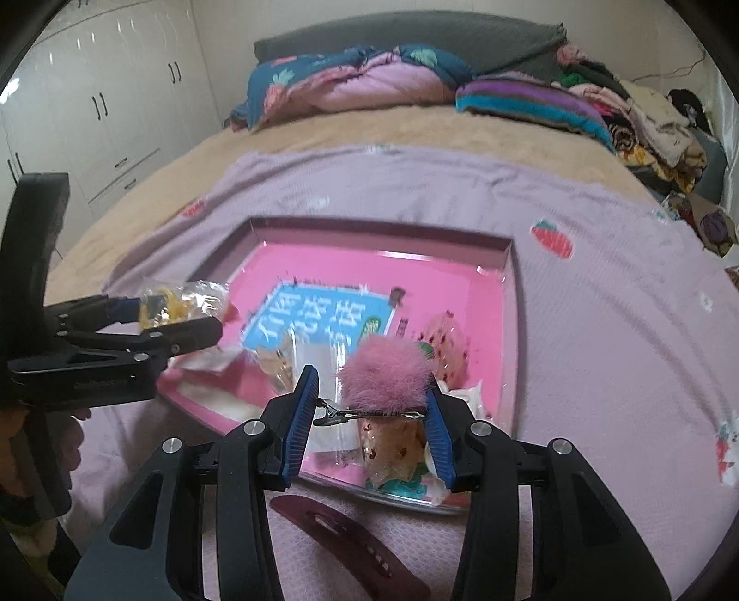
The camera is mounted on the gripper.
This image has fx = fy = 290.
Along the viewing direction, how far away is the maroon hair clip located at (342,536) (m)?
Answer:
0.121 metres.
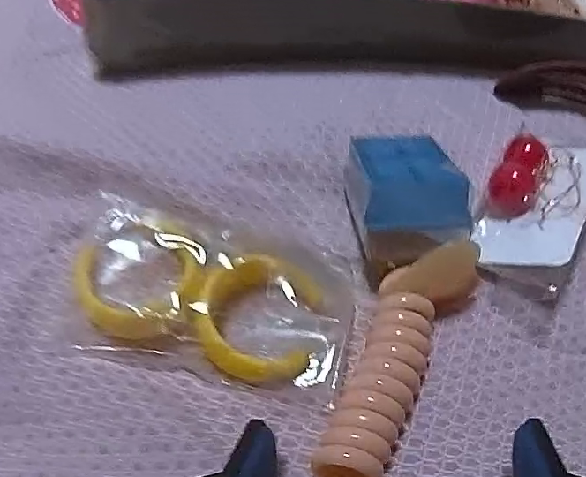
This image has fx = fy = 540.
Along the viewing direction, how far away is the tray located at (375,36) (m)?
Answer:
0.224 metres.
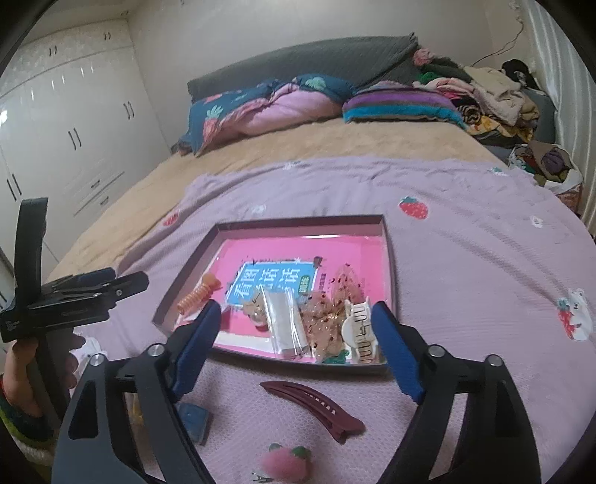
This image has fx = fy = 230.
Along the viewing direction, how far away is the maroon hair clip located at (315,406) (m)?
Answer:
0.172 metres.
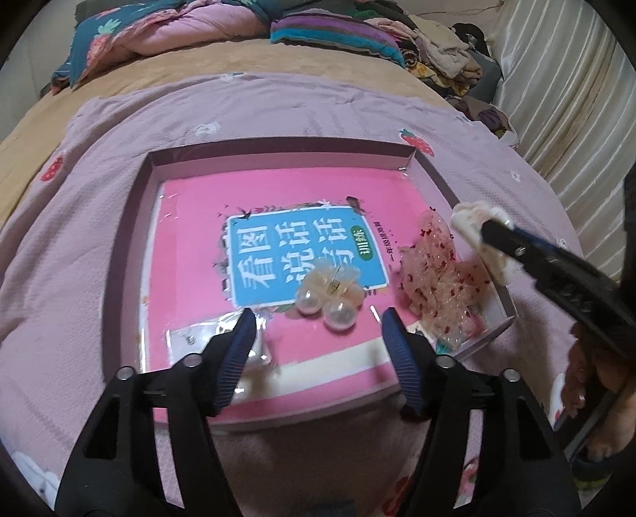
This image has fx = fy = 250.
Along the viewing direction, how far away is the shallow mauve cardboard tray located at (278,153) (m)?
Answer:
0.233 metres.
